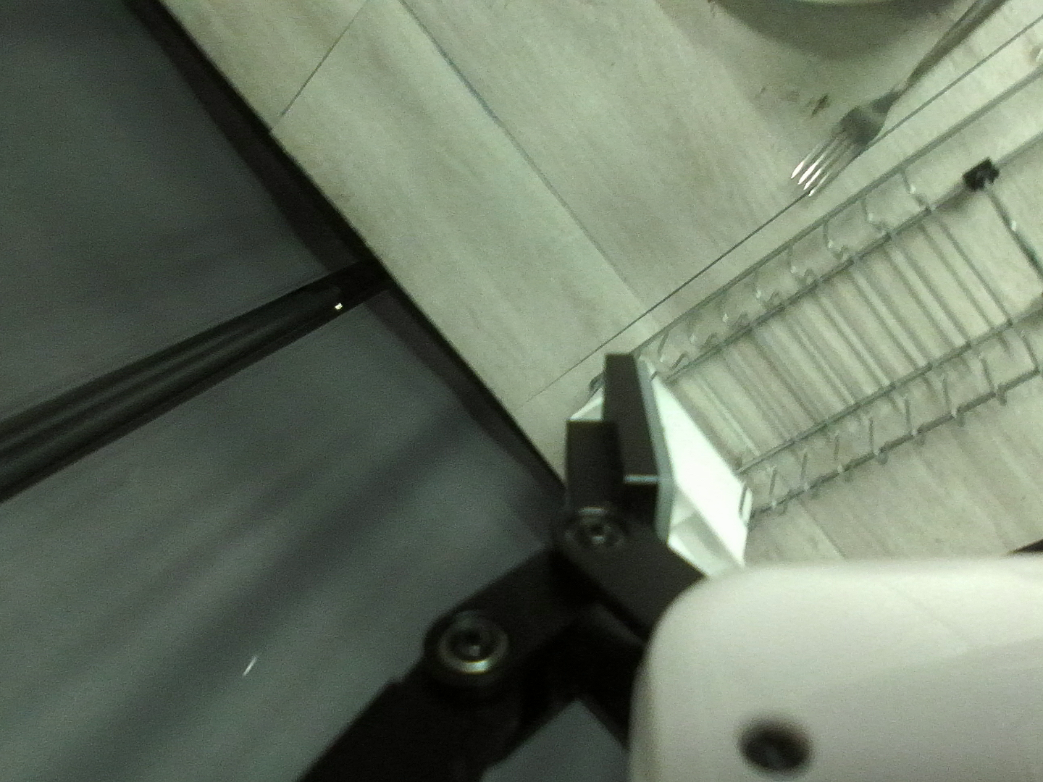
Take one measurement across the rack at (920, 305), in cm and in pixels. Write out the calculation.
Actual size ≈ 16.6 cm
Edge pixels: (884, 173), (1029, 380)
Size in the image = √((1029 - 884)² + (380 - 173)²) = 253 px
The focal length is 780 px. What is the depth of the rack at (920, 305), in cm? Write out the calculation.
Distance from the camera = focal length · actual size / size in the image = 780 · 16.6 / 253 = 51.2 cm
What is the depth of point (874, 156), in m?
0.495
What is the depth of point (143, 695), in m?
0.417
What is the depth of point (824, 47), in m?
0.481
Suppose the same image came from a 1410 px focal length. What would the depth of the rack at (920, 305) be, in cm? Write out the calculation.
Distance from the camera = focal length · actual size / size in the image = 1410 · 16.6 / 253 = 92.5 cm
